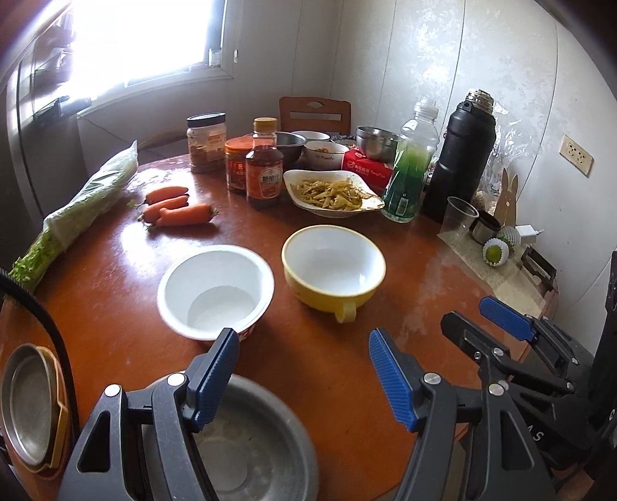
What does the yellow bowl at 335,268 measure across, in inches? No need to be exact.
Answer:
About 4 in
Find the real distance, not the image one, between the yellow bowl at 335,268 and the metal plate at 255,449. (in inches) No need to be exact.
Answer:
About 9 in
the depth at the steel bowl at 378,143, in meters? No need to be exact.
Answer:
About 0.41 m
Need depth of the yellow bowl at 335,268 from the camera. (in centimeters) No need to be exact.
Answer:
About 29 cm
